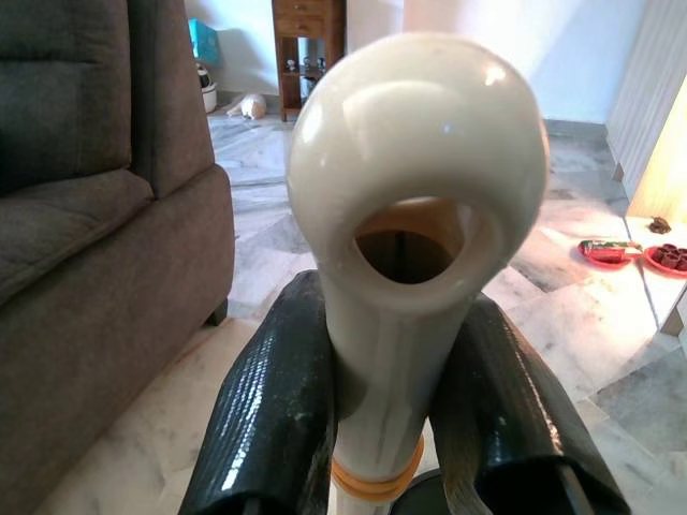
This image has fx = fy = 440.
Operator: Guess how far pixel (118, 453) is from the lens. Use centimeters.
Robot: 93.2cm.
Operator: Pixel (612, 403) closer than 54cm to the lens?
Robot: No.
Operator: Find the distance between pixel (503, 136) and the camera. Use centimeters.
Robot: 6.4cm.
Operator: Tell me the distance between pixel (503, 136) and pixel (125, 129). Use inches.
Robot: 35.2in.
